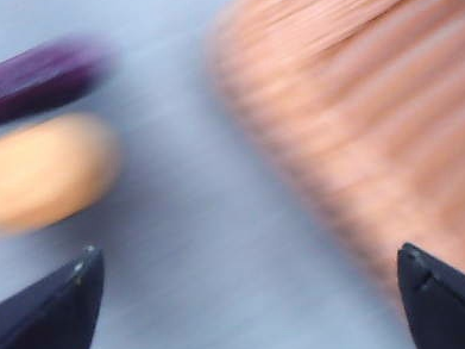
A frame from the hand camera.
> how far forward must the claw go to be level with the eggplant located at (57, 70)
26.1 centimetres
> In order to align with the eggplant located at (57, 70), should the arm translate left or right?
left
